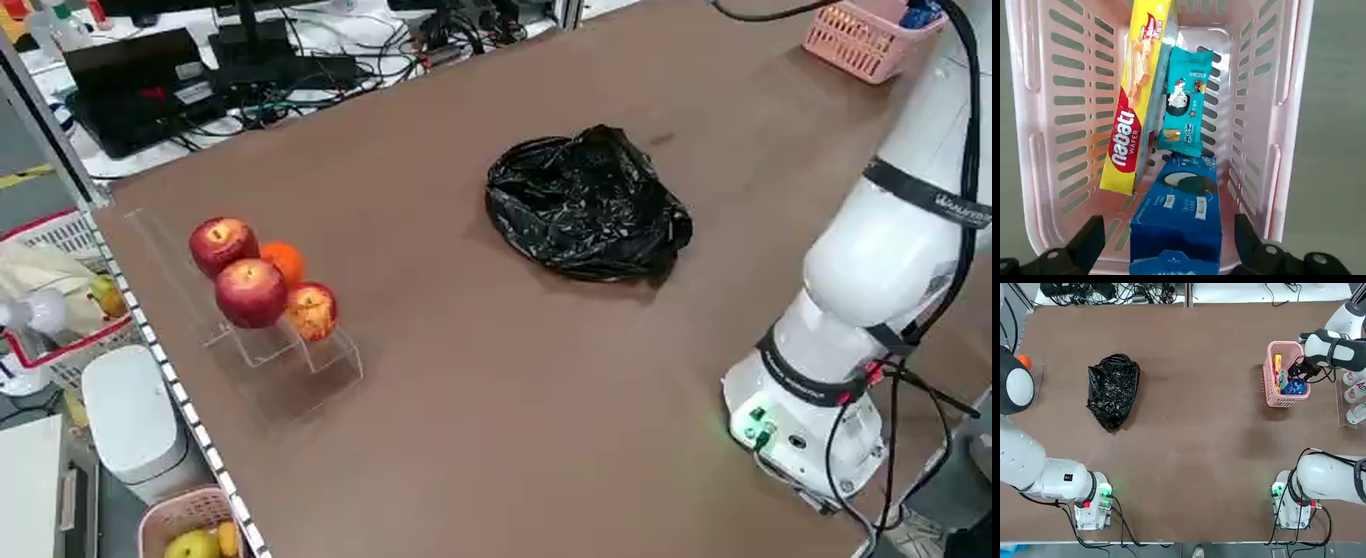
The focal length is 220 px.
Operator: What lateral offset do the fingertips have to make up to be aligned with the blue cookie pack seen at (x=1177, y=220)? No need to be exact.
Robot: 5 mm right.
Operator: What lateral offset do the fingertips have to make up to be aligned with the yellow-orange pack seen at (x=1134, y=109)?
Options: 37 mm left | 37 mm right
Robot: 37 mm left
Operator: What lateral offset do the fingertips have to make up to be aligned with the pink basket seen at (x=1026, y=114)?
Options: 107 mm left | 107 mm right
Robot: 107 mm left
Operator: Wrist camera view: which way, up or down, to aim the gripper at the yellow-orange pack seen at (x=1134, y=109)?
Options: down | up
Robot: up
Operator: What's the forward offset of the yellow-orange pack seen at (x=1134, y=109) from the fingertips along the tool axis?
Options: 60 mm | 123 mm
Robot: 60 mm
